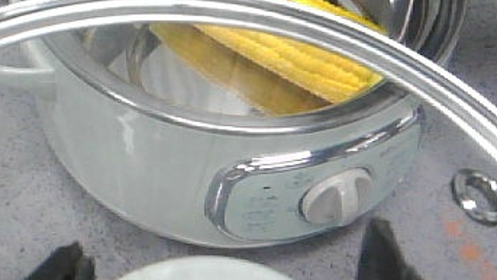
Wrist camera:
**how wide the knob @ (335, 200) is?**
3.7 cm

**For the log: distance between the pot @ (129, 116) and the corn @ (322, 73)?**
10.9 cm

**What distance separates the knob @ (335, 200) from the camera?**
35.1 cm

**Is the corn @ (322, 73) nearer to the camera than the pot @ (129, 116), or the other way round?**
the pot

